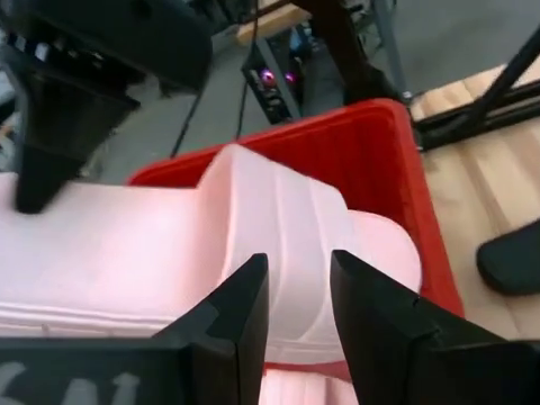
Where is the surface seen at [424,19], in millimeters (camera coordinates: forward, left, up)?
(2798, -1191, 1408)

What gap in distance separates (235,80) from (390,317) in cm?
410.0

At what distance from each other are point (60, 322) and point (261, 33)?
6.300ft

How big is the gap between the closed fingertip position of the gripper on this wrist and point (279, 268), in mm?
43

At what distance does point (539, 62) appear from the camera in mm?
678

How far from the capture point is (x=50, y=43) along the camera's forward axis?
0.477 feet

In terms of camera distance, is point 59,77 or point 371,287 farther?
point 59,77

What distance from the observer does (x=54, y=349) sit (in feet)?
0.113

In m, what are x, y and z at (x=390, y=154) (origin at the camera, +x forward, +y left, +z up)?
(0.485, -0.161, 0.063)

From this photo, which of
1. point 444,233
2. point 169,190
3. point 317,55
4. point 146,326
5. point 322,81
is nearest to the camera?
point 146,326

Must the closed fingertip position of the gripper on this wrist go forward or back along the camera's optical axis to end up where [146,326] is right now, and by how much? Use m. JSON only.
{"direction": "forward", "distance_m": 0.040}

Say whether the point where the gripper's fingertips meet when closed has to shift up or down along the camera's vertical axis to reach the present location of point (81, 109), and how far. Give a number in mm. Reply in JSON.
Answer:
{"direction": "up", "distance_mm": 63}

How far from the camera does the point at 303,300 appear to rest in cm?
15.5

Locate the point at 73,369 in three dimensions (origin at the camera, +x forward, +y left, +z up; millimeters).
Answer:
(34, 19, -16)

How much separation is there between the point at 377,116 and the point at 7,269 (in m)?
0.416

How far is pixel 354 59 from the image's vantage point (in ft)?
1.651

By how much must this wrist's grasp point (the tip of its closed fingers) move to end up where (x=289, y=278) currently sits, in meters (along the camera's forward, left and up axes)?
(0.043, 0.002, -0.012)

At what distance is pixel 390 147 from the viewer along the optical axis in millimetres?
474

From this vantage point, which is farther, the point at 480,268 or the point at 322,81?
the point at 322,81

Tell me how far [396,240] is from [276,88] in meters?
2.574

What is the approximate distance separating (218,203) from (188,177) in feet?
1.385

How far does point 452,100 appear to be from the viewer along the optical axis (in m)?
0.717

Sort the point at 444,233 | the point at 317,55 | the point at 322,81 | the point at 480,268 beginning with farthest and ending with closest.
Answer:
1. the point at 317,55
2. the point at 322,81
3. the point at 444,233
4. the point at 480,268

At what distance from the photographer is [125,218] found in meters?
0.187

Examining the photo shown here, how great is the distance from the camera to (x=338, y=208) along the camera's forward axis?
8.02 inches

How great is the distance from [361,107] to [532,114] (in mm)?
351

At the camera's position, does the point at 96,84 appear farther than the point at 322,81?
No
